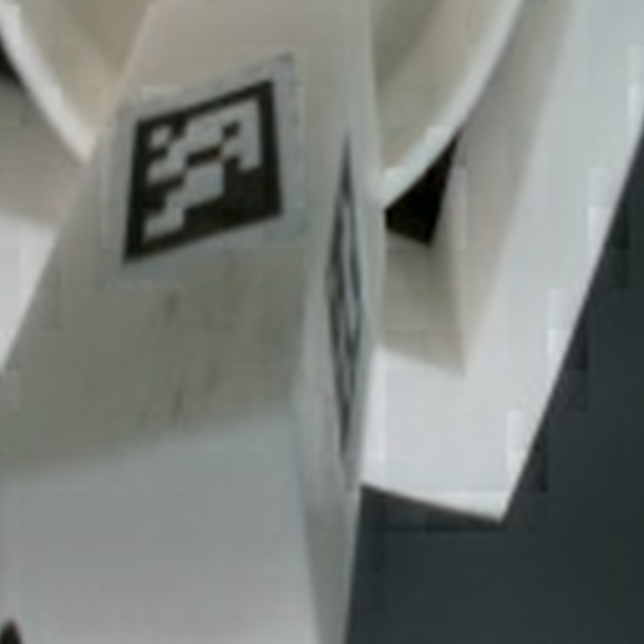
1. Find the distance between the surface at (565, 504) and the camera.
Around 9.0 inches.
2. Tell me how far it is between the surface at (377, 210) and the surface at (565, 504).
Around 4.4 inches.
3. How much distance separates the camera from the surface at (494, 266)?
Around 6.5 inches.
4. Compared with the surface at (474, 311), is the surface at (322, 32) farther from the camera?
No.
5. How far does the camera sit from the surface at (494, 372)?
Around 6.8 inches.
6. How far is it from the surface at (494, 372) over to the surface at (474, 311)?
Around 0.3 inches.
